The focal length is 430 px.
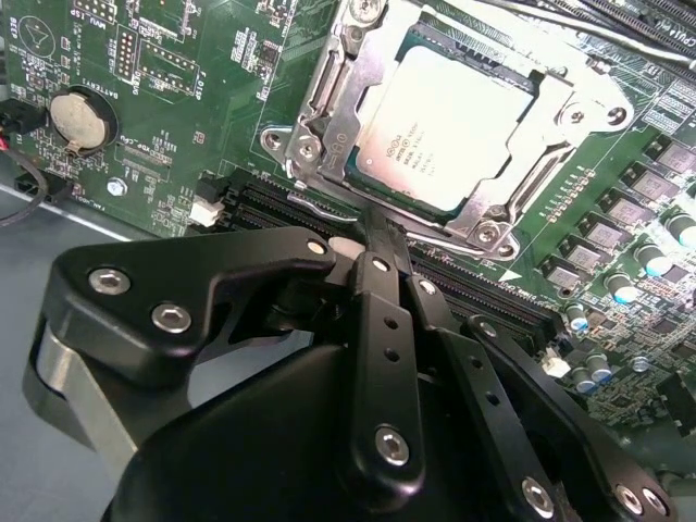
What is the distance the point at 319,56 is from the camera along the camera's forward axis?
135 mm

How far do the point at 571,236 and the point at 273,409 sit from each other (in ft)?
0.434

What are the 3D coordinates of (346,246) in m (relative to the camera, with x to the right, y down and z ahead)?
(0.000, -0.004, 0.135)

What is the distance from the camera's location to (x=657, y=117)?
0.131 metres

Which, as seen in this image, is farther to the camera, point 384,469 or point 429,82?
point 429,82

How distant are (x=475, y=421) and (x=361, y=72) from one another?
0.333 ft

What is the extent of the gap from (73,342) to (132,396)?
13 millimetres

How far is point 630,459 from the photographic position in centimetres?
9.2

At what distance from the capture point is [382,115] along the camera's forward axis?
0.135 metres

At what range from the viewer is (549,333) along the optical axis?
172 millimetres

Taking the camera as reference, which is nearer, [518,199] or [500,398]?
[500,398]

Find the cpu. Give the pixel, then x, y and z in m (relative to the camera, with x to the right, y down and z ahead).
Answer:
(446, 125), at (0.031, -0.041, 0.133)

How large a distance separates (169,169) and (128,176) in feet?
0.062

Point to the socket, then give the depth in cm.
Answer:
(326, 103), 13.7 cm

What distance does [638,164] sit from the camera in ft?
0.453

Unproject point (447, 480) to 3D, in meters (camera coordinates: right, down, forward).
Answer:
(0.017, 0.037, 0.072)

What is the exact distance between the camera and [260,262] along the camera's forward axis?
98 millimetres

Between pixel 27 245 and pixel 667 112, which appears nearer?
pixel 667 112

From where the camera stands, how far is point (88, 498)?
11.1 centimetres
